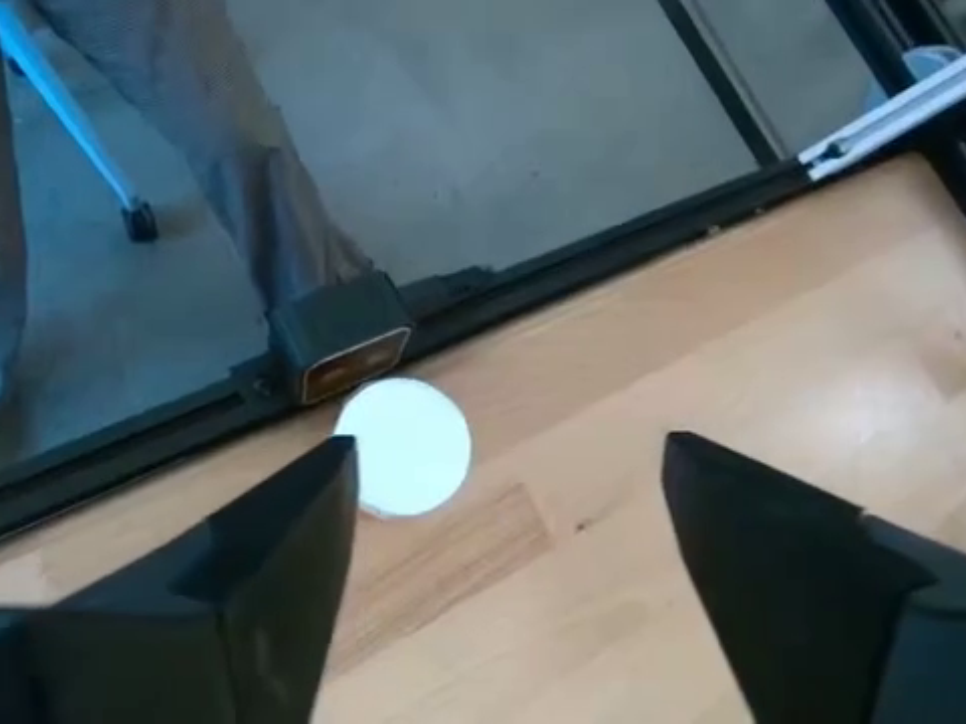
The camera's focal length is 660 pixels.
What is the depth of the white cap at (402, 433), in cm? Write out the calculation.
Actual size ≈ 4.6 cm
Edge pixels: (384, 381), (430, 510)
Size in the image = √((430 − 384)² + (510 − 381)²) = 137 px
Depth = focal length × actual size / size in the image = 660 × 4.6 / 137 = 22.2 cm
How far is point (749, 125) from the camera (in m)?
1.659
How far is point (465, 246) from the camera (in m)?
1.329
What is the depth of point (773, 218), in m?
0.391
